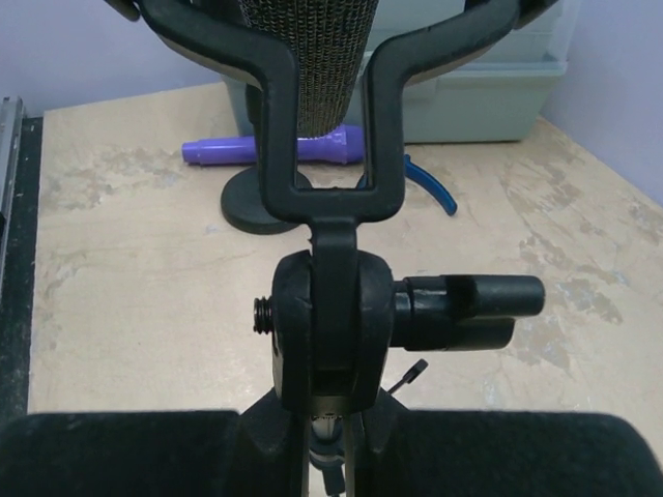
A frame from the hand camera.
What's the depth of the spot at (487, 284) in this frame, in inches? About 3.3 inches.
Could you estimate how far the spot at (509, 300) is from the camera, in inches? It's roughly 3.3 inches from the lens.
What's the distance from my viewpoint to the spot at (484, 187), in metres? The depth is 0.563 metres.
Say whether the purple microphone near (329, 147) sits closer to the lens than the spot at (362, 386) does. no
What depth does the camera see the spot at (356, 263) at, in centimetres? It's about 7.7 centimetres away.
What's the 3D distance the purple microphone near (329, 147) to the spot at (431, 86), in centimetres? ~14.1 centimetres
